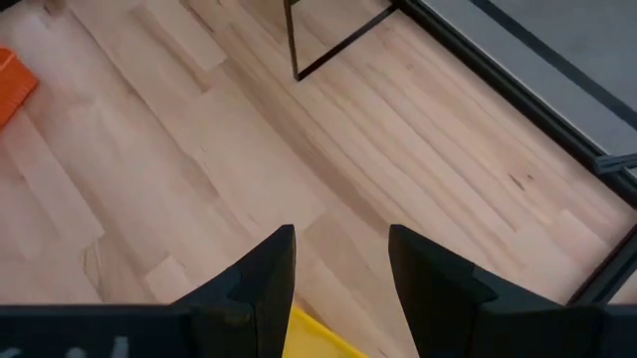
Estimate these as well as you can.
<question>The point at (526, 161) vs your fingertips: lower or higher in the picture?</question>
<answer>higher</answer>
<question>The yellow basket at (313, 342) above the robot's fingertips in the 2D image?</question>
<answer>no</answer>
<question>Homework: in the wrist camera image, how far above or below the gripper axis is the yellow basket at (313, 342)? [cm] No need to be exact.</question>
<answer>25 down</answer>
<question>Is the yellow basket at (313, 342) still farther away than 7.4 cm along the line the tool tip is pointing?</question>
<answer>yes</answer>
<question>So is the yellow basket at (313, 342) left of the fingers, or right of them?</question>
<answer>left</answer>
